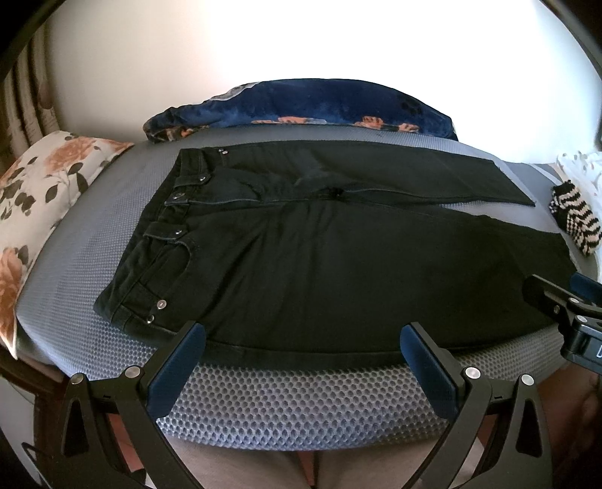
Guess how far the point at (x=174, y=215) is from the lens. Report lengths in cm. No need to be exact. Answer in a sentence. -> The z-distance from the camera to the point at (x=174, y=215) is 29cm.
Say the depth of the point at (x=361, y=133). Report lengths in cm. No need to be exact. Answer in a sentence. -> In this image, the depth of the point at (x=361, y=133) is roughly 45cm.
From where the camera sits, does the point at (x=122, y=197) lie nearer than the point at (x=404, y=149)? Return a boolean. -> True
